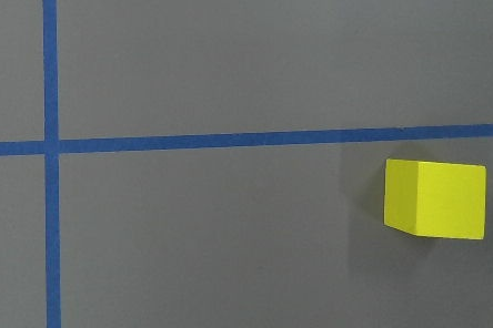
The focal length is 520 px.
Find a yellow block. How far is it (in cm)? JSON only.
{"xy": [433, 198], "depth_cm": 35.2}
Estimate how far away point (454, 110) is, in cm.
40.9
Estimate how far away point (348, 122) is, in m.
0.401
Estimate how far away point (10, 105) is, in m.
0.380
